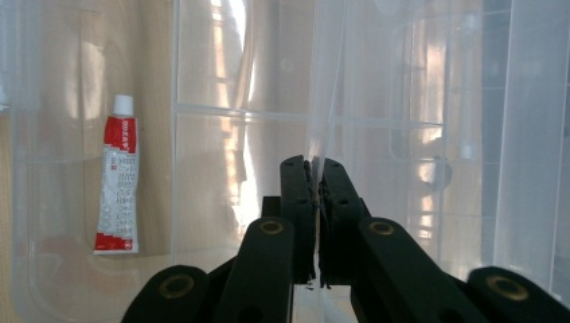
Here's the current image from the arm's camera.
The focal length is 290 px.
When you look at this picture and think about how far things are from the camera, which would you say is nearer, point 446,214 or point 157,74? Format: JSON
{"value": "point 157,74"}
Estimate the camera's range to point 57,154. I need it in millimeters. Format: JSON
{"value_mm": 236}
Work out how far point 74,150 is from the camera's viewpoint. I need it in millimeters. Format: JSON
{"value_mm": 241}
What is the distance between the camera and point 160,194, in millimeters? Format: JSON
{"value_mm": 267}
What's the depth to point 14,302, in millimeters? Format: JSON
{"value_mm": 229}
What's the range from the camera to point 182,171, in millimeters? Format: JSON
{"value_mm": 273}
